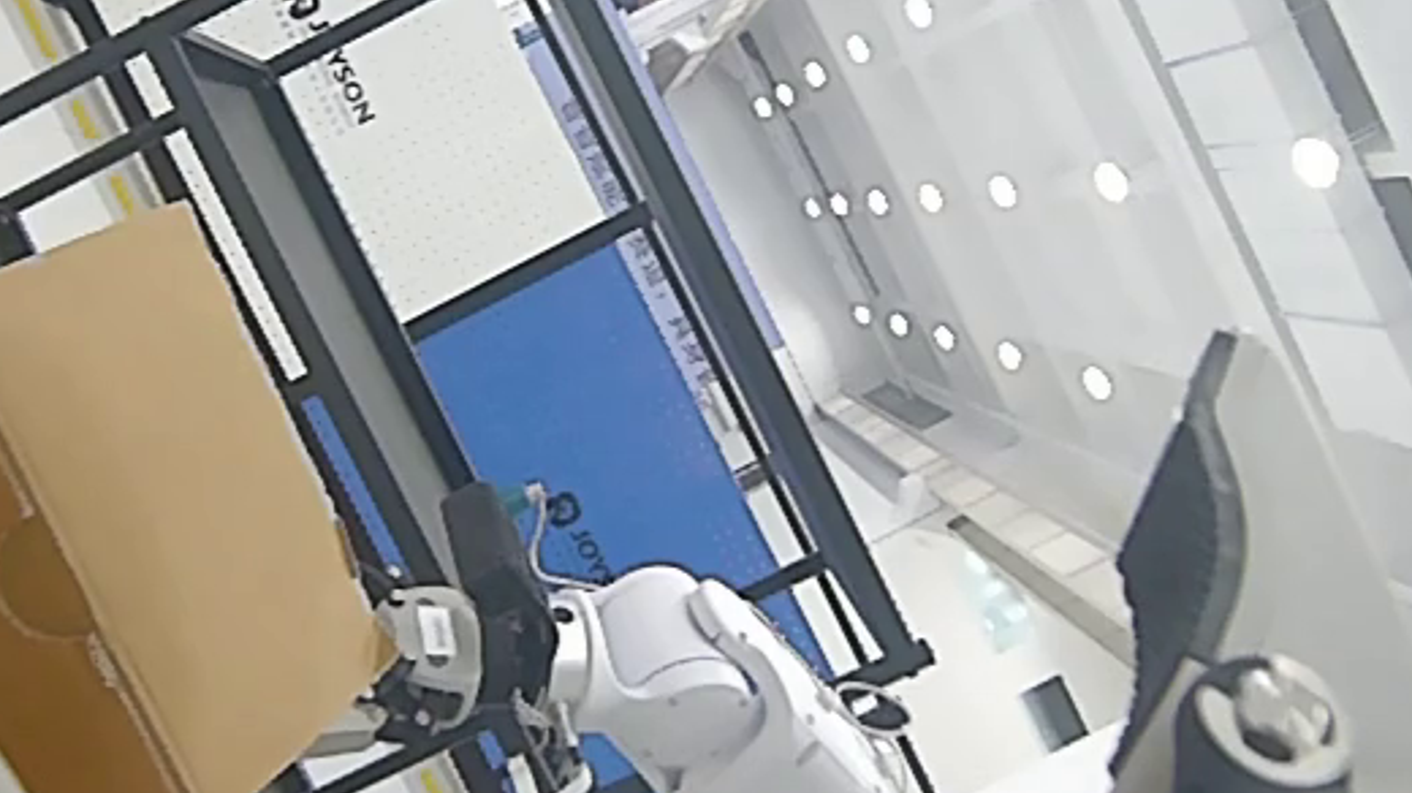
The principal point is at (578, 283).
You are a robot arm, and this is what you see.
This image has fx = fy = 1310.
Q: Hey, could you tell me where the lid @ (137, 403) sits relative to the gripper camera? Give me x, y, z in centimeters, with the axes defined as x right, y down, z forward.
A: (-17.3, 4.4, 51.6)
